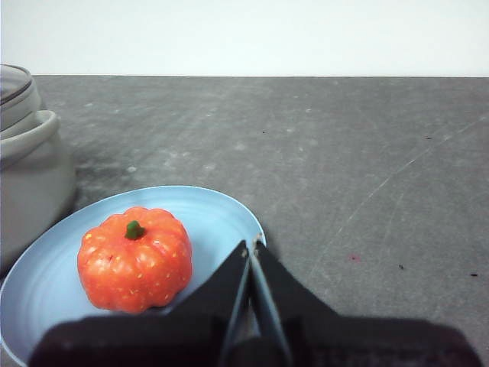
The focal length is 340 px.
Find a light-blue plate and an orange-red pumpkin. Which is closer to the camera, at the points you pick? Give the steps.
Light-blue plate: pixel (46, 267), depth ≈ 29.2 cm
Orange-red pumpkin: pixel (134, 259), depth ≈ 23.0 cm
Comparison: 23.0 < 29.2
Closer: orange-red pumpkin
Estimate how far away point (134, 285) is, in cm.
22.5
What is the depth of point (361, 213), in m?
0.340
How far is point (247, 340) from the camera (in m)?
0.083
